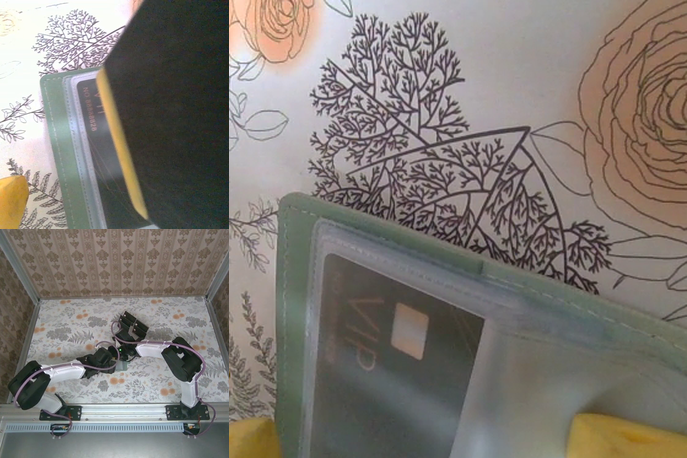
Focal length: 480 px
**For alignment with the card holder at (x=288, y=330), is a rightward move of the end effector required? True or false?**
False.

**how far ahead along the gripper direction is the card holder at (x=288, y=330)**
About 1.8 inches.

